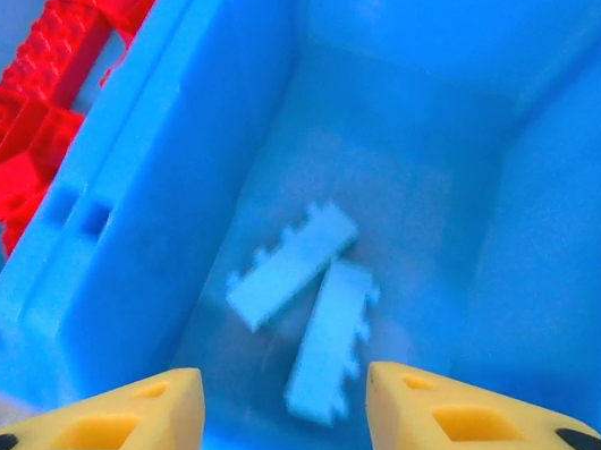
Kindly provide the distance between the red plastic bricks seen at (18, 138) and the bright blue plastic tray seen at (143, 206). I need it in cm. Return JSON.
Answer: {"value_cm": 14}
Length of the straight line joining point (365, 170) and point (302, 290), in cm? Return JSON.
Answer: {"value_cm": 7}
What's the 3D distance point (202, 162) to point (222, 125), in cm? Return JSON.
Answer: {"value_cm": 2}
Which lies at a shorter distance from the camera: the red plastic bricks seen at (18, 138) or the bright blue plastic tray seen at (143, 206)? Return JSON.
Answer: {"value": "bright blue plastic tray"}
